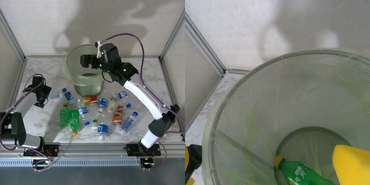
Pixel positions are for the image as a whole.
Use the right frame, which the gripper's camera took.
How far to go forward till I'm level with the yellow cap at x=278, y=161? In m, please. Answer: The gripper's remaining advance to be level with the yellow cap at x=278, y=161 is 0.223 metres.
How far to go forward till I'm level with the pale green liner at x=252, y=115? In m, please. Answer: The gripper's remaining advance to be level with the pale green liner at x=252, y=115 is 0.197 metres.
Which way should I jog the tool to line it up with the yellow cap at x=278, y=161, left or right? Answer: The lateral correction needed for the yellow cap at x=278, y=161 is to the right.
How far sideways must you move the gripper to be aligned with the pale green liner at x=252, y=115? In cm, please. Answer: The left/right gap between the gripper fingers and the pale green liner at x=252, y=115 measures 1.8 centimetres to the left.
